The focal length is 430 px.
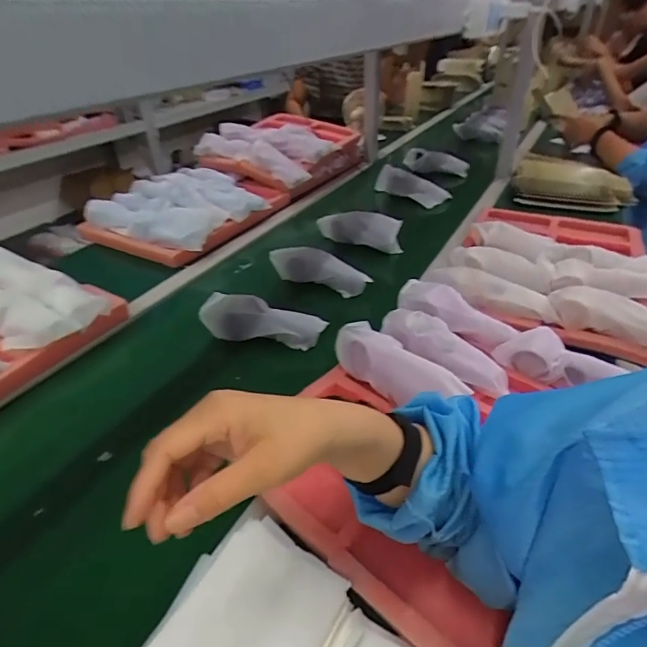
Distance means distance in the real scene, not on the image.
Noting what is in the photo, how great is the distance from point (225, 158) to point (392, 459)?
1101mm

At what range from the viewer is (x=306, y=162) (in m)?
1.171

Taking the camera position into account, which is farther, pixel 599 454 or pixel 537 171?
pixel 537 171

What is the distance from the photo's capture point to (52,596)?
39.0 cm

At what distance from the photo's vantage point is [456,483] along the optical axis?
34.4 cm

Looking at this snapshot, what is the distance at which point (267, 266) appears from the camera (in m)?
0.901

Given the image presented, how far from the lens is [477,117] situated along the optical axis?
1.655m

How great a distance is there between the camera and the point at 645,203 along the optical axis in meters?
1.172

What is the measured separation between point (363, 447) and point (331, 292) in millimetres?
556

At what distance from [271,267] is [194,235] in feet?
0.605

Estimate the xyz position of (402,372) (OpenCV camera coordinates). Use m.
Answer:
(0.097, 0.060, 0.530)

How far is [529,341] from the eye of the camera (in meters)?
0.566

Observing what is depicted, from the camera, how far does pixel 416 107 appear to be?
193.7 cm

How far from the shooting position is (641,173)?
115.7 cm

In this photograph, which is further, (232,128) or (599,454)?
(232,128)

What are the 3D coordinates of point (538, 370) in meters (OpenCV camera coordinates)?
(0.278, 0.061, 0.554)

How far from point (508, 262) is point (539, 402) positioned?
1.550 feet

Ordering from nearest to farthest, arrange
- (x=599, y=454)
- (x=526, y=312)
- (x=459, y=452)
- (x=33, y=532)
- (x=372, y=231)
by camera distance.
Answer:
(x=599, y=454)
(x=459, y=452)
(x=33, y=532)
(x=526, y=312)
(x=372, y=231)

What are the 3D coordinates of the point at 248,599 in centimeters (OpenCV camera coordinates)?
(-6.4, 23.7, 36.5)

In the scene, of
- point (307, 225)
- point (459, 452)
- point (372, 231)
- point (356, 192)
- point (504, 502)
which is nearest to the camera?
point (504, 502)

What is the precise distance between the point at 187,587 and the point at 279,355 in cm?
37.9

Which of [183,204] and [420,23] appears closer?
[420,23]

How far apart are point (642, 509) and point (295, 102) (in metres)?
1.825
